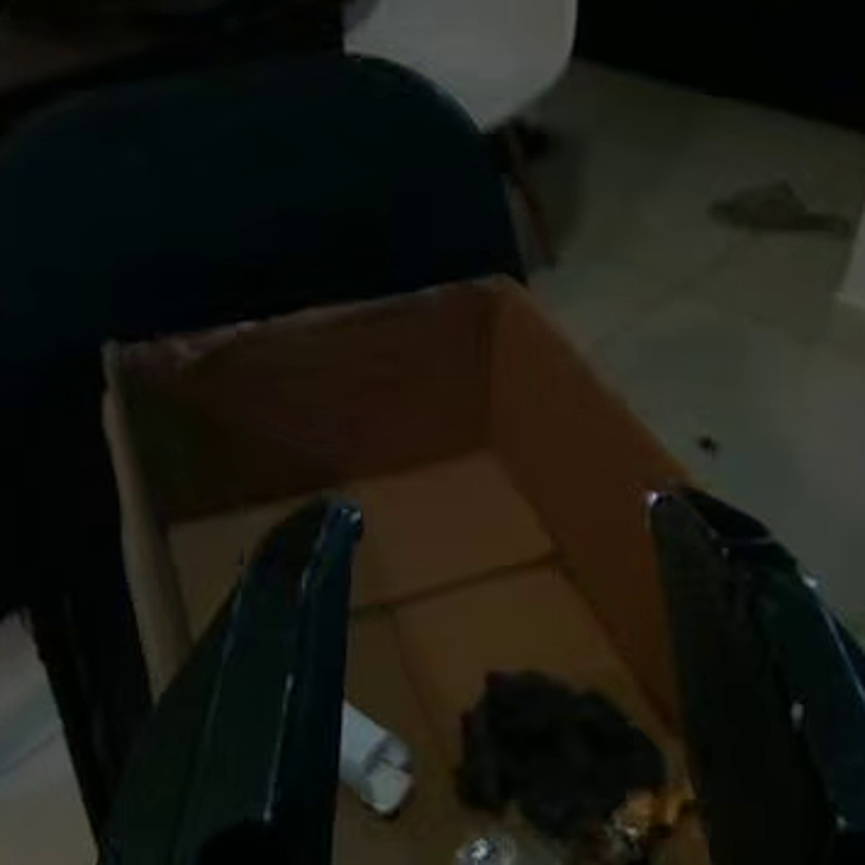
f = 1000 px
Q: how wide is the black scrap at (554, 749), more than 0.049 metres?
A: Yes
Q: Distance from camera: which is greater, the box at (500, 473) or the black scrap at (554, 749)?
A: box
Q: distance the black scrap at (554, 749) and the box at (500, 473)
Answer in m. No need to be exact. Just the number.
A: 0.28
